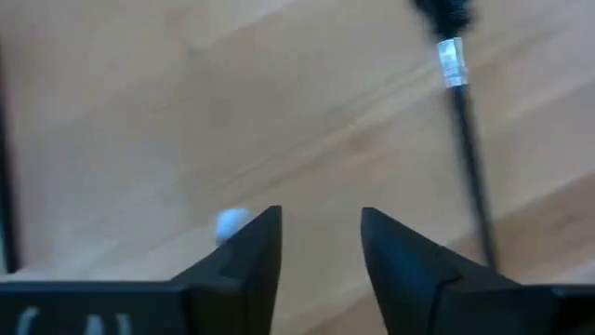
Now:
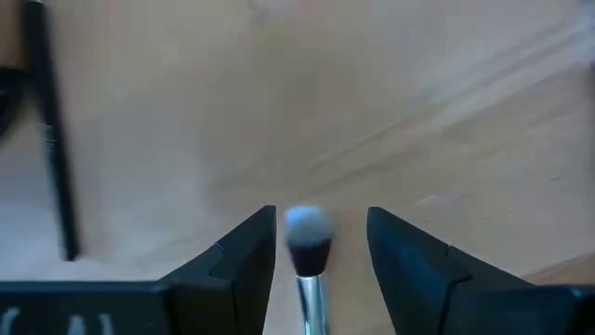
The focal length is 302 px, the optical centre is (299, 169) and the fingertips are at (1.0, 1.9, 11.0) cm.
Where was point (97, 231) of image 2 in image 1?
[40, 240]
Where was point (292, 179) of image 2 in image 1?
[224, 186]
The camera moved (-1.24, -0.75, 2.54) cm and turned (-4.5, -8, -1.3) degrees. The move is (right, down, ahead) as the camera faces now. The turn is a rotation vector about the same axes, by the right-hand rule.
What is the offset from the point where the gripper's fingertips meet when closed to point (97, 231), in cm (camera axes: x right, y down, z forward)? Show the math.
Match in image 1: (40, 240)
Lens distortion: small
With the camera's turn undone = (40, 240) rotated by (4.5, 8, 1.3) degrees = (107, 205)
Parallax in y = 205 - 231 = -26 px
Pixels from centre = 205 - 169 = 36 px
Depth = (focal length · move down - pixels from centre · move ahead) / parallax = (302 · (-0.75) - 36 · 2.54) / (-26) = (-226.5 - 91.44) / (-26) = -317.94 / (-26) = 12.2 cm
Right of the camera = (x - centre x) · depth / focal length = (97 - 299) · 12.2 / 302 = -8.2 cm
Down from the camera = (y - centre y) · depth / focal length = (231 - 169) · 12.2 / 302 = 2.5 cm
Offset = (right, down, depth) - fingertips = (-8.2, 2.5, 12.2) - (1.0, 1.9, 11.0) = (-9.2, 0.6, 1.2) cm
If I closed now, would that point be between the fingertips? no
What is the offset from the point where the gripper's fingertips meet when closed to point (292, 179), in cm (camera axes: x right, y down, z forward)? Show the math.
Match in image 1: (224, 186)
Lens distortion: small
With the camera's turn undone = (224, 186) rotated by (4.5, 8, 1.3) degrees = (268, 161)
Parallax in x = 268 - 292 = -24 px
Pixels from centre = 268 - 299 = -31 px
Depth = (focal length · move right - pixels from centre · move ahead) / parallax = (302 · (-1.24) - (-31) · 2.54) / (-24) = (-374.48 - (-78.74)) / (-24) = -295.74 / (-24) = 12.3 cm
Right of the camera = (x - centre x) · depth / focal length = (292 - 299) · 12.3 / 302 = -0.3 cm
Down from the camera = (y - centre y) · depth / focal length = (179 - 169) · 12.3 / 302 = 0.4 cm
Offset = (right, down, depth) - fingertips = (-0.3, 0.4, 12.3) - (1.0, 1.9, 11.0) = (-1.3, -1.5, 1.3) cm
If I closed now, would that point be between the fingertips? no
